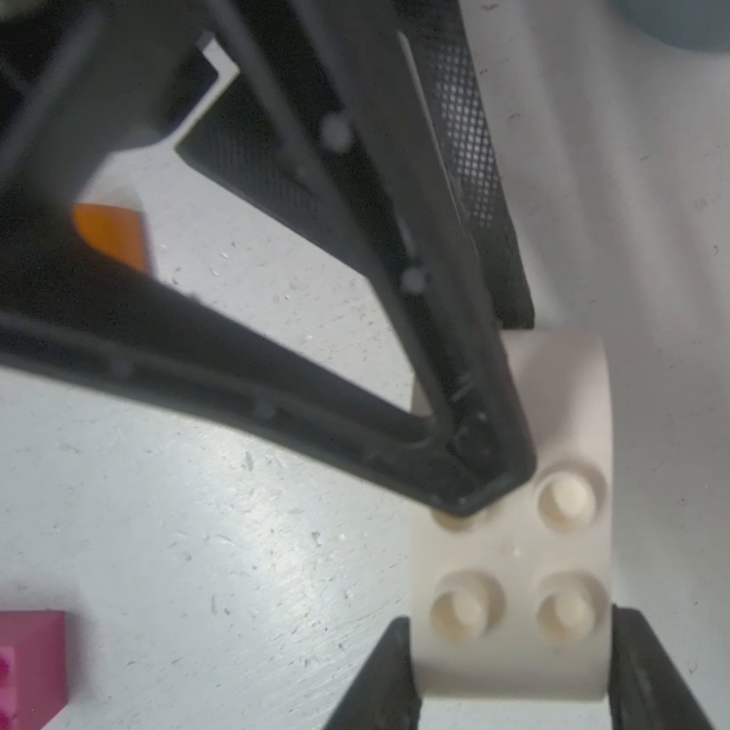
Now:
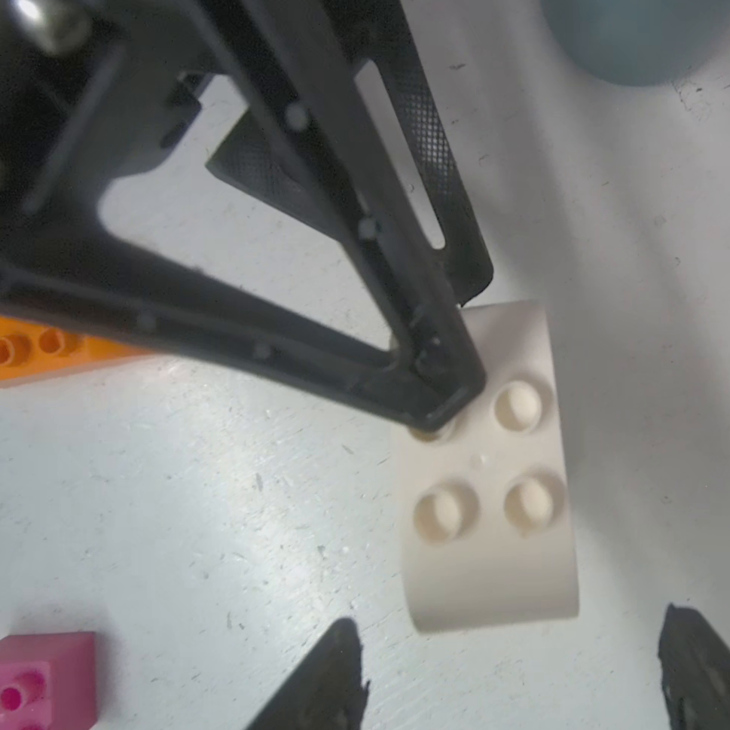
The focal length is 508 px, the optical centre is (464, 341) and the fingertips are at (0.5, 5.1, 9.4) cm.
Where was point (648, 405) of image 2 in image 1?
[671, 403]
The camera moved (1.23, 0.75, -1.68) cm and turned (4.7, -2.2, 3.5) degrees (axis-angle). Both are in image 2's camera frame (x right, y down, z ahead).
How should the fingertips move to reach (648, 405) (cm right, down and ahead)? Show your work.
Same point in image 1: (671, 403)
Lens distortion: small
Corrected for the turn = (671, 403) rotated by (-4.7, 2.2, -3.5) degrees = (702, 433)
Shift in x = 702 − 648 = 54 px
Pixels from centre = 702 − 464 = 238 px
Depth = (focal length × move right − pixels from centre × move ahead) / shift = (508 × 1.23 − 238 × (-1.68)) / 54 = (624.84 − (-399.84)) / 54 = 1024.68 / 54 = 19.0 cm
Right of the camera ≈ 6.8 cm
Down from the camera ≈ 2.2 cm
From the fingertips = (right, down, depth) − fingertips = (6.8, 2.2, 19.0) − (0.5, 5.1, 9.4) = (6.3, -2.9, 9.6) cm
If I closed now, would that point be between the fingertips? no
